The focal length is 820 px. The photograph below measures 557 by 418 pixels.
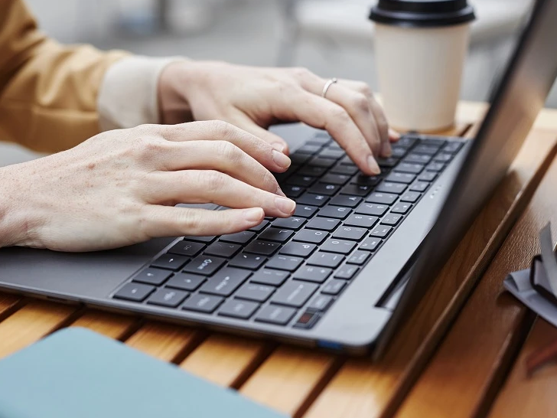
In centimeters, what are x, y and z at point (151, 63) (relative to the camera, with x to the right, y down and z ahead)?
(-15, -17, 95)

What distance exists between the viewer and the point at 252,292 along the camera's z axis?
537 millimetres

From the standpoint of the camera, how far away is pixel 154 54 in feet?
12.2

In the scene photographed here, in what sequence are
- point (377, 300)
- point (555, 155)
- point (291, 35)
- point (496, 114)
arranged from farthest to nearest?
1. point (291, 35)
2. point (555, 155)
3. point (377, 300)
4. point (496, 114)

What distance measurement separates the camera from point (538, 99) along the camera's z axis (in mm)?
641

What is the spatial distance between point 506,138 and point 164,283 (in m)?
0.25

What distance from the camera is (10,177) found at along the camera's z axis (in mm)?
655

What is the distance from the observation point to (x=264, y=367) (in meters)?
0.49

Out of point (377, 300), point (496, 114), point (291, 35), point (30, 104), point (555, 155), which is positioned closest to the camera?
point (496, 114)

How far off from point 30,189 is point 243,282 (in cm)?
20

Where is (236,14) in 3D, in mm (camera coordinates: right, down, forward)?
(-229, -1070, 4480)

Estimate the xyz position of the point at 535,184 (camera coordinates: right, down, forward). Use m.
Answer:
(0.24, -0.02, 0.78)

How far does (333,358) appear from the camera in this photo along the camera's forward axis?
0.50 metres

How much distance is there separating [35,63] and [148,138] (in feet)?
1.50

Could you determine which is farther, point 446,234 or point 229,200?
point 229,200

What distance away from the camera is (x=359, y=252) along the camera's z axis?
590mm

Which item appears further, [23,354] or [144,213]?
[144,213]

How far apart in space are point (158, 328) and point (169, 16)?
12.5 ft

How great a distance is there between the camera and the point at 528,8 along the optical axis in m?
0.41

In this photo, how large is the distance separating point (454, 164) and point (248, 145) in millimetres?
220

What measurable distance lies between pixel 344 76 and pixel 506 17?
1105 mm

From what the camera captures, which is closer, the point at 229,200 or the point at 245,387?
the point at 245,387

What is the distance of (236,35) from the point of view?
158 inches
